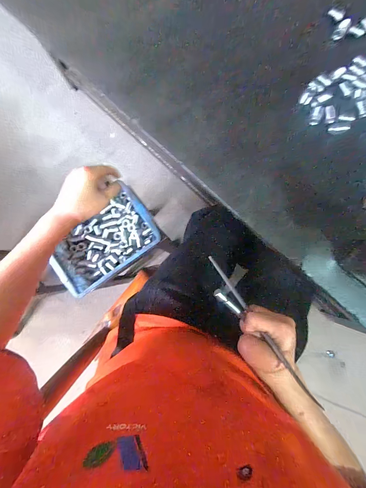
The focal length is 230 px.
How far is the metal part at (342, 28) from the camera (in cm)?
40.3
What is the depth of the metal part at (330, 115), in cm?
38.5
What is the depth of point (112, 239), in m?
0.534
